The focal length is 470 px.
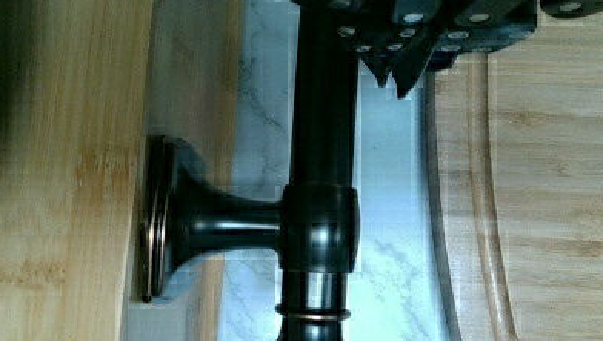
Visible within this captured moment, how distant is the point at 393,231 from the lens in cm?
22.9

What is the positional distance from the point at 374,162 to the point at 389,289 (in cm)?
6.2

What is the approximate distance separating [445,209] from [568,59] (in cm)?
9.6

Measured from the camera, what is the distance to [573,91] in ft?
0.76

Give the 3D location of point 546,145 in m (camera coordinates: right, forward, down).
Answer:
(0.118, 0.229, -0.012)

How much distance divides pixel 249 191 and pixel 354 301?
7.3 centimetres

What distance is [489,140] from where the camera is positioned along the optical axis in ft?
0.76

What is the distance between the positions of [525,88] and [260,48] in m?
0.13

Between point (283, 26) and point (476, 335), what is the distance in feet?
0.58

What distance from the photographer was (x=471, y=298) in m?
0.22

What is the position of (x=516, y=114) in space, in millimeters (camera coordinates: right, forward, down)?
(104, 232, -27)

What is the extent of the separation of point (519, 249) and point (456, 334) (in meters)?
0.05

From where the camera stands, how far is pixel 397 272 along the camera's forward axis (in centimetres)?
22.7

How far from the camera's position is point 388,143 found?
0.23 m

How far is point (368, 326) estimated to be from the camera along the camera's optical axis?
8.85 inches

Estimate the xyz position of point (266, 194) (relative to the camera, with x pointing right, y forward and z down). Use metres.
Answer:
(-0.017, 0.233, 0.012)

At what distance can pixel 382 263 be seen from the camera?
228 millimetres

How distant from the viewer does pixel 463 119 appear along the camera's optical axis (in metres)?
0.23
